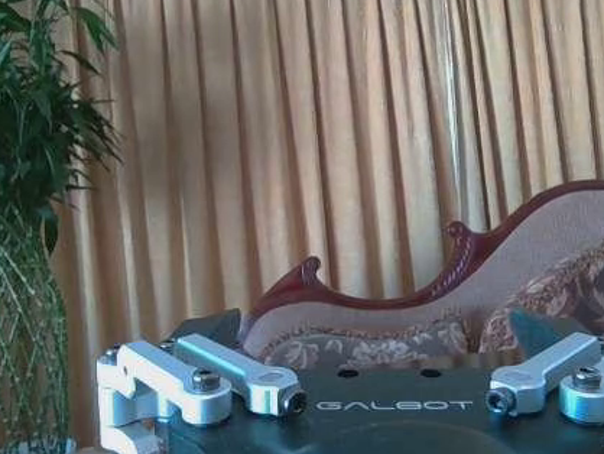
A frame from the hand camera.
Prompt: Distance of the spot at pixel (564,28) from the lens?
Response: 265.7 cm

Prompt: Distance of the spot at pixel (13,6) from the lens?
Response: 233.8 cm

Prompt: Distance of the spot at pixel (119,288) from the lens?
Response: 274.3 cm

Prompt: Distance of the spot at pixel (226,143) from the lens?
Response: 271.4 cm

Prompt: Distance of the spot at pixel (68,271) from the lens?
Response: 274.8 cm

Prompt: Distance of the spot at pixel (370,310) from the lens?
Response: 212.8 cm

